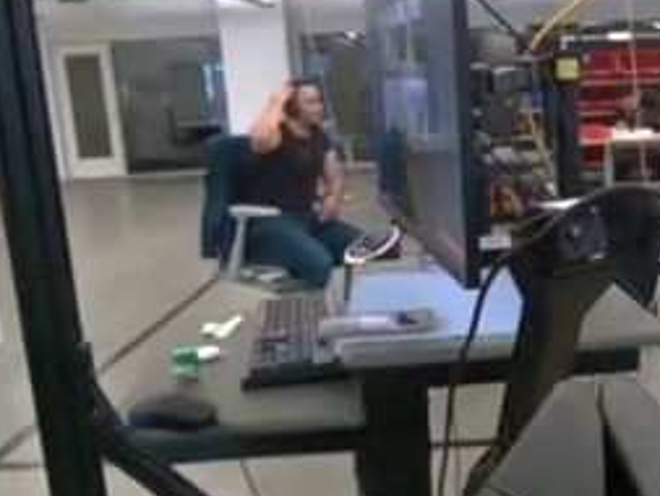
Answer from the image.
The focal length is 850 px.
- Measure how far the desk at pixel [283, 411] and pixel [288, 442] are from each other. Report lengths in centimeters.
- roughly 5.3 centimeters
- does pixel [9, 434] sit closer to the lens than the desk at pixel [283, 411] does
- No.
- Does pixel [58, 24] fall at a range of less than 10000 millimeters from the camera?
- Yes.
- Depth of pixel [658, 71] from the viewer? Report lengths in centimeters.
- Roughly 510.2 centimeters from the viewpoint.
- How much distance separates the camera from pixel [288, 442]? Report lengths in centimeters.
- Around 115.1 centimeters.
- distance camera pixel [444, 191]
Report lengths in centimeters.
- Looks like 108.1 centimeters.
